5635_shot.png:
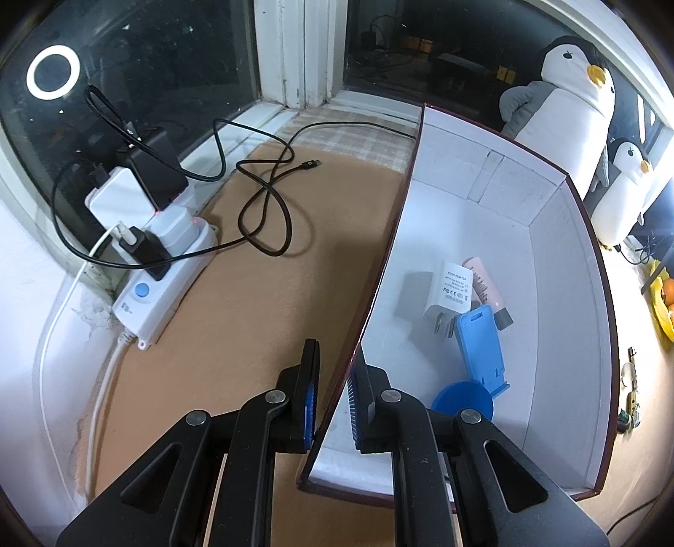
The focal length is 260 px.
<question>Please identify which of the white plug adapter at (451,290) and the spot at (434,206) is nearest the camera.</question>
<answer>white plug adapter at (451,290)</answer>
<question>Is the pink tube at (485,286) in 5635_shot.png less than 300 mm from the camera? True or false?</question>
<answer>true</answer>
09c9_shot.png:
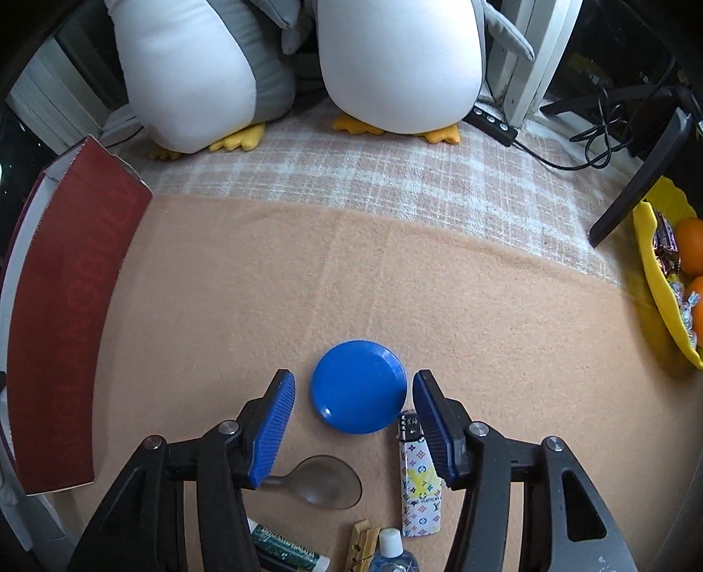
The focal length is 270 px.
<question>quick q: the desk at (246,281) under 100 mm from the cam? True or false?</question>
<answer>false</answer>
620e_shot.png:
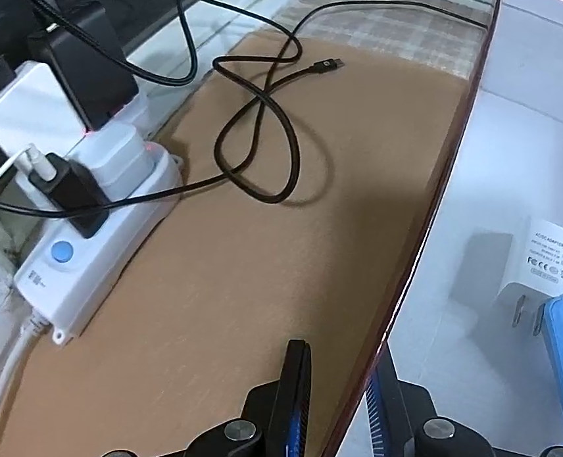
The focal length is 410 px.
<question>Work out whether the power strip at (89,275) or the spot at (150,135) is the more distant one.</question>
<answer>spot at (150,135)</answer>
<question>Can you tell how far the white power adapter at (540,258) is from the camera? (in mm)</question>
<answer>171</answer>
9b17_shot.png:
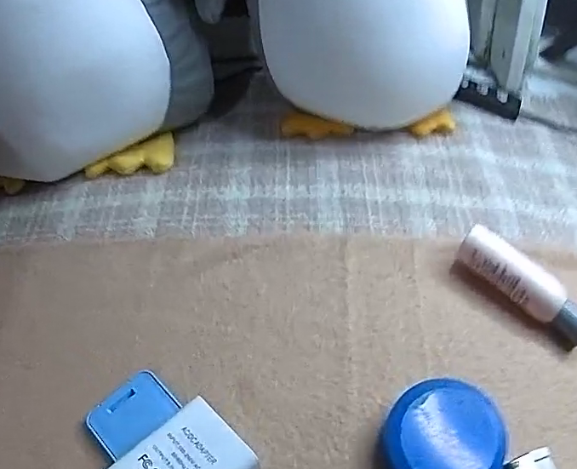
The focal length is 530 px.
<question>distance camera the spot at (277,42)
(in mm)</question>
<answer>271</answer>
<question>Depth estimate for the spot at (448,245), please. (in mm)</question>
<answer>251</answer>
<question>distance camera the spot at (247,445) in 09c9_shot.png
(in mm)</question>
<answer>69</answer>
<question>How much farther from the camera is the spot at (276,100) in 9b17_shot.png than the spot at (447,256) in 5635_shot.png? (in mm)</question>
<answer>106</answer>
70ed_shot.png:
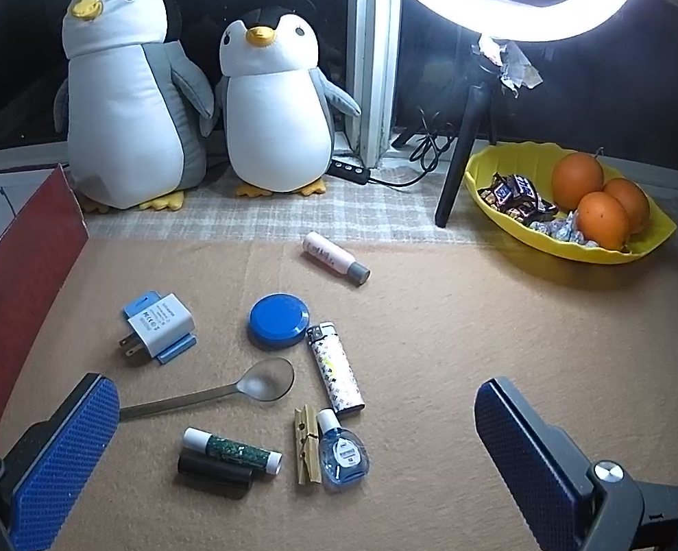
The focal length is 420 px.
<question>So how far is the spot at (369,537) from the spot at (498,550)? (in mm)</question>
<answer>90</answer>
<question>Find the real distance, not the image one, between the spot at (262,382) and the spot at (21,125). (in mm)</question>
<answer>591</answer>
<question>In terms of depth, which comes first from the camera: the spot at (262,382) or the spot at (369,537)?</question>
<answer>spot at (369,537)</answer>
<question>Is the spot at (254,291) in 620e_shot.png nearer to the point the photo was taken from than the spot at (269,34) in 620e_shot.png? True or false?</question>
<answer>true</answer>
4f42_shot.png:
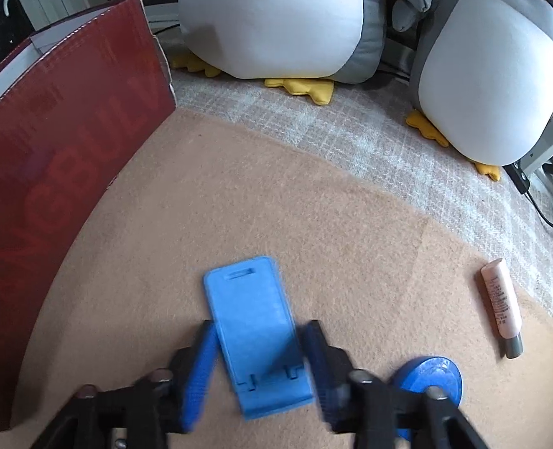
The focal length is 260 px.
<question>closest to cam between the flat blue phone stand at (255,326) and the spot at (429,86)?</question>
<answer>flat blue phone stand at (255,326)</answer>
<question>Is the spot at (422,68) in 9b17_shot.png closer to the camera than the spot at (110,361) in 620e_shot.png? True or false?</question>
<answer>false</answer>
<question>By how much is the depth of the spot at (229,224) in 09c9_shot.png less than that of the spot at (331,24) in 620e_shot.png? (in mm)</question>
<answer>168</answer>
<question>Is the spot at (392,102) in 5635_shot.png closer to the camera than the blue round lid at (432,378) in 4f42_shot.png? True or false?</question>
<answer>false</answer>
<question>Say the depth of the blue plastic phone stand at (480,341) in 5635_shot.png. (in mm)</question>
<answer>171</answer>
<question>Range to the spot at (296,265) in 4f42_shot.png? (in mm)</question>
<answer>131</answer>
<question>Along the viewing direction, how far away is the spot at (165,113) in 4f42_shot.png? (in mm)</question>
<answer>167</answer>
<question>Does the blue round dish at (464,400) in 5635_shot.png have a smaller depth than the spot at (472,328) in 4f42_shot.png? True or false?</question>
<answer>false</answer>
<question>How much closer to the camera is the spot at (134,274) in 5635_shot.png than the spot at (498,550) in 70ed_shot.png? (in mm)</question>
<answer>41</answer>
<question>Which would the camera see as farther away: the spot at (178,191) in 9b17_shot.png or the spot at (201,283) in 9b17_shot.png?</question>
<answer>spot at (178,191) in 9b17_shot.png</answer>
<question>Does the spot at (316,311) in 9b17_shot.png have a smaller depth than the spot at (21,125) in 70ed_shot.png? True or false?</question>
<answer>true</answer>
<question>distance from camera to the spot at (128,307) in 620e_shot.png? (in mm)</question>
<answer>212</answer>
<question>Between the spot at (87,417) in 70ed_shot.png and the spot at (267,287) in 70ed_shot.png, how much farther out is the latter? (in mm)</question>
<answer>297</answer>
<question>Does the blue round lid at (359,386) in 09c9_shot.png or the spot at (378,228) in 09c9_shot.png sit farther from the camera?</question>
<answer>spot at (378,228) in 09c9_shot.png</answer>
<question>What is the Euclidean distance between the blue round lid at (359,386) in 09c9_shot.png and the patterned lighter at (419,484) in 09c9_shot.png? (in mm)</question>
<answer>64</answer>
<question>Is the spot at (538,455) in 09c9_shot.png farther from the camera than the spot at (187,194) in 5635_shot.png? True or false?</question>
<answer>false</answer>
